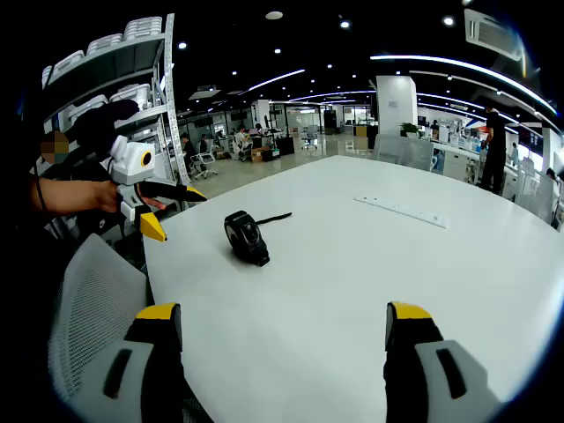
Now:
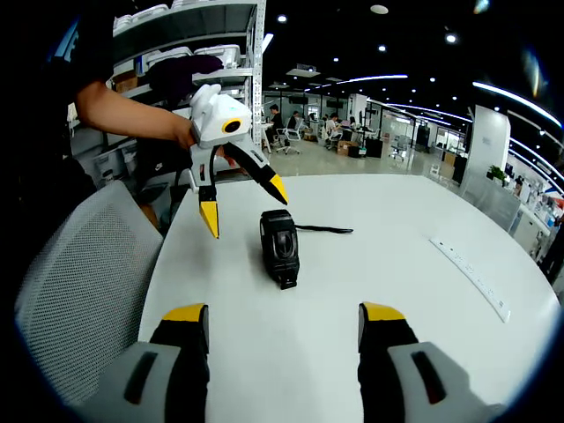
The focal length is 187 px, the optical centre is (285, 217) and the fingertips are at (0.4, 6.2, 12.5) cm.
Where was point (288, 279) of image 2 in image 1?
[263, 256]
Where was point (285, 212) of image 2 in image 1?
[242, 212]
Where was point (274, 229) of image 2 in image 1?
[240, 224]
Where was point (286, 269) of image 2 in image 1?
[258, 249]
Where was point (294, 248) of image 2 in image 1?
[258, 233]
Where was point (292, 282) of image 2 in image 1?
[266, 257]
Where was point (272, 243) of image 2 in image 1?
[242, 234]
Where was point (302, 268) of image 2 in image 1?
[267, 248]
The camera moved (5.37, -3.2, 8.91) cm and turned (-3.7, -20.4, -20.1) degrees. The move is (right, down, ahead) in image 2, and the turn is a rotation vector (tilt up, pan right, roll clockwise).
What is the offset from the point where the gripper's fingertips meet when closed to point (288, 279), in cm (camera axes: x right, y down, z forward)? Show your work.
Match in image 1: (263, 256)
Lens distortion: small
With the camera's turn undone = (263, 256) rotated by (3.7, 20.4, 20.1) degrees = (319, 246)
Shift in y = 246 − 279 = -33 px
Pixels from centre = 246 − 217 = 29 px
Depth = (focal length × move down − pixels from centre × move ahead) ÷ shift = (187 × (-3.2) − 29 × 8.91) ÷ (-33) = (-598.4 − 258.39) ÷ (-33) = -856.79 ÷ (-33) = 26.0 cm
Right of the camera ≈ 0.5 cm
Down from the camera ≈ 8.9 cm
Offset = (right, down, depth) − fingertips = (0.5, 8.9, 26.0) − (0.4, 6.2, 12.5) = (0.1, 2.7, 13.5) cm
Would the fingertips close on that exact spot? no
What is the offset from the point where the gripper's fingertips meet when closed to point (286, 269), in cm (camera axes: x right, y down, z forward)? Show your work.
Match in image 1: (258, 249)
Lens distortion: small
With the camera's turn undone = (258, 249) rotated by (3.7, 20.4, 20.1) degrees = (317, 237)
Shift in y = 237 − 269 = -32 px
Pixels from centre = 237 − 217 = 20 px
Depth = (focal length × move down − pixels from centre × move ahead) ÷ shift = (187 × (-3.2) − 20 × 8.91) ÷ (-32) = (-598.4 − 178.2) ÷ (-32) = -776.6 ÷ (-32) = 24.3 cm
Right of the camera ≈ 0.2 cm
Down from the camera ≈ 6.9 cm
Offset = (right, down, depth) − fingertips = (0.2, 6.9, 24.3) − (0.4, 6.2, 12.5) = (-0.2, 0.7, 11.8) cm
Would the fingertips close on that exact spot? no
